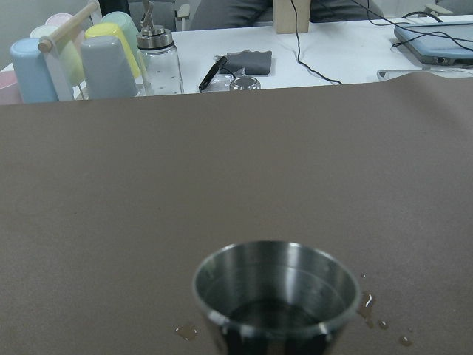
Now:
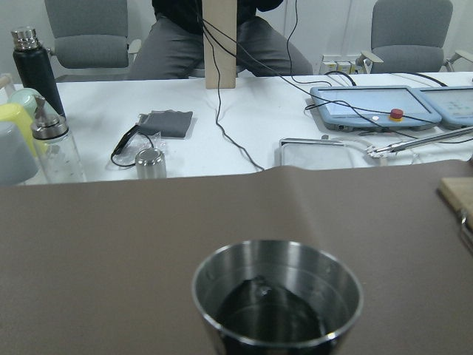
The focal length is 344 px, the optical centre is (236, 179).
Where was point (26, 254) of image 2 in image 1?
[163, 151]
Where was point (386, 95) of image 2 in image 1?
out of view
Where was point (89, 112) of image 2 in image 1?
hidden
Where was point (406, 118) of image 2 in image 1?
out of view
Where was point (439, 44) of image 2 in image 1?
out of view
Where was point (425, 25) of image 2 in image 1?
out of view
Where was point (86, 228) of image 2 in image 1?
[219, 128]
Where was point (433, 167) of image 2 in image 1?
out of view
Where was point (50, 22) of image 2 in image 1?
out of view
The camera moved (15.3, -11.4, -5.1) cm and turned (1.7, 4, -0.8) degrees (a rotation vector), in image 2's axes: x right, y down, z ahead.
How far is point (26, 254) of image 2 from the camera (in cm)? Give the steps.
In image 1: (163, 151)
Lens distortion: small
With the camera's turn undone = (163, 151) rotated by (-1.7, -4, 0.8) degrees = (138, 160)
Shift in x = 138 - 26 = 112 px
Pixels from centre = 138 - 236 = -98 px
Depth = (focal length * move right - pixels from centre * move ahead) / shift = (344 * 15.3 - (-98) * (-5.1)) / 112 = (5263.2 - 499.8) / 112 = 4763.4 / 112 = 42.5 cm
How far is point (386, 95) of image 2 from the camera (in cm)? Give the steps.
In image 1: out of view, so can't triangulate
Depth ≈ 101.3 cm
